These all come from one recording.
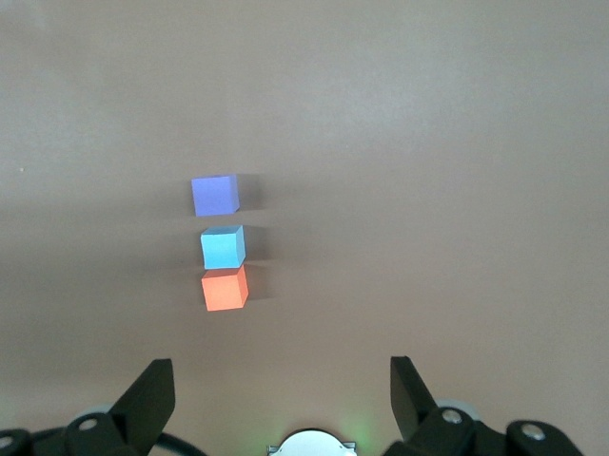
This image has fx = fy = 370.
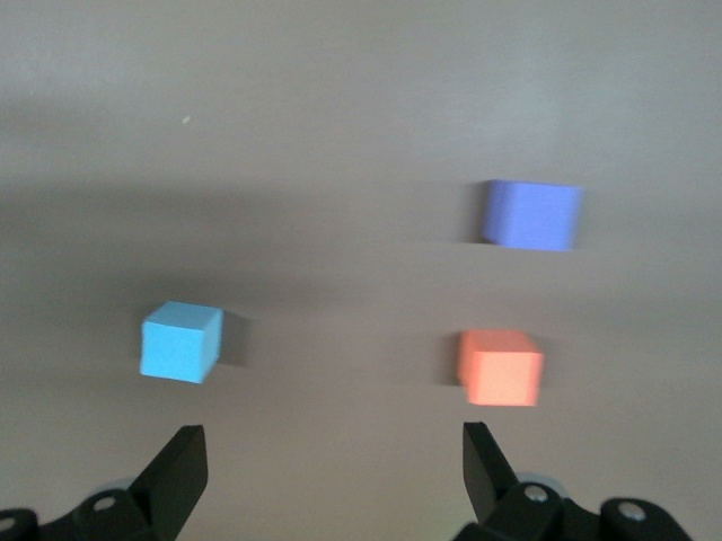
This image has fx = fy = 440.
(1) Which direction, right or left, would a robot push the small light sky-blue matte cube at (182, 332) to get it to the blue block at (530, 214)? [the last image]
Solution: right
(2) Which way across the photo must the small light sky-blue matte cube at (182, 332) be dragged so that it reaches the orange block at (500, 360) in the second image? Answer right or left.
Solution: right
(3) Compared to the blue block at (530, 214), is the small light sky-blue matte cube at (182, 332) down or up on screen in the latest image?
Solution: down
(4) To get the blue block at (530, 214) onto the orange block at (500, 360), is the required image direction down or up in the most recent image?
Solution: down
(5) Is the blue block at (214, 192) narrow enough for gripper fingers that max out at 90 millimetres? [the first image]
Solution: yes
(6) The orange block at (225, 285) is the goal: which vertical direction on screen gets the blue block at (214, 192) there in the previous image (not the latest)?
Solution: down
